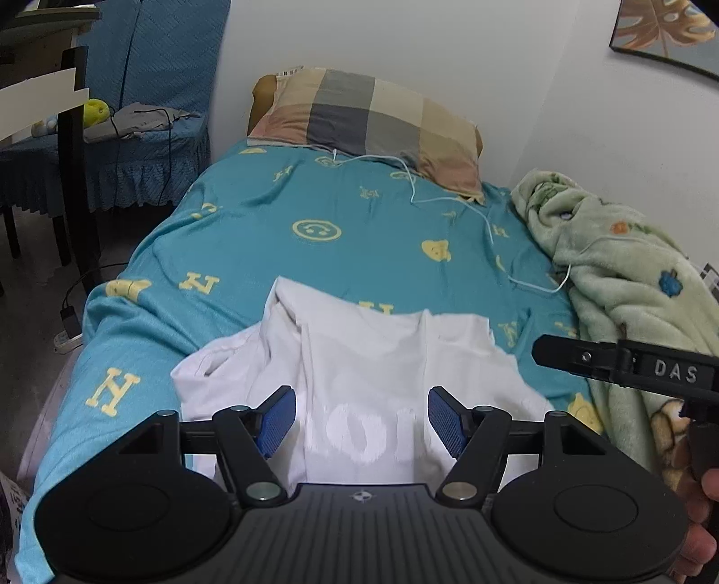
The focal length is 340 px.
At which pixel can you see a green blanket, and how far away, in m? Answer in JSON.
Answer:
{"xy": [629, 269], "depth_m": 0.429}

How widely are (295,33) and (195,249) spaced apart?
1.027m

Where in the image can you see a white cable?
[484, 216]

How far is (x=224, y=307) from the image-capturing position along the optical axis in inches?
12.60

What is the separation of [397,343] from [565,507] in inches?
10.30

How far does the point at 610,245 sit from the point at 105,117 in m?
1.329

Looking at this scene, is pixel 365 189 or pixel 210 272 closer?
pixel 210 272

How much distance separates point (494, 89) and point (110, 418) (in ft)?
4.908

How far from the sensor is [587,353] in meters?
0.154

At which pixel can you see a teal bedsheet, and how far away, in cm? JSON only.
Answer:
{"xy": [359, 215], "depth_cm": 57.9}

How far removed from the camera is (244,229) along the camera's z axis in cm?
44.3

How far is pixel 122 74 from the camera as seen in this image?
0.727 metres

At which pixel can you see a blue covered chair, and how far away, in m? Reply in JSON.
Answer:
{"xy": [126, 148], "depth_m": 0.658}

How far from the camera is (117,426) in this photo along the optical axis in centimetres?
19.9

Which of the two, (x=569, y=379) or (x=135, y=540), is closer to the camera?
(x=135, y=540)

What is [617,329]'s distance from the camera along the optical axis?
1.297 ft

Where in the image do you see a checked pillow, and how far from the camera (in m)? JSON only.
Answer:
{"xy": [373, 121], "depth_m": 0.885}

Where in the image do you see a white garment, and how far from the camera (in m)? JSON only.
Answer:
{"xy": [359, 359], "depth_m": 0.279}

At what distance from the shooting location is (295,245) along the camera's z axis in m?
0.454

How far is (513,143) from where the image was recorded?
1219 millimetres

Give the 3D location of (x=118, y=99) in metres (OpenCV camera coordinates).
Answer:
(-0.885, -0.780, 0.780)

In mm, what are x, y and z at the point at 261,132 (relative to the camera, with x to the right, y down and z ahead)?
(-287, -515, 825)

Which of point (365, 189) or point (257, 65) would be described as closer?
point (365, 189)
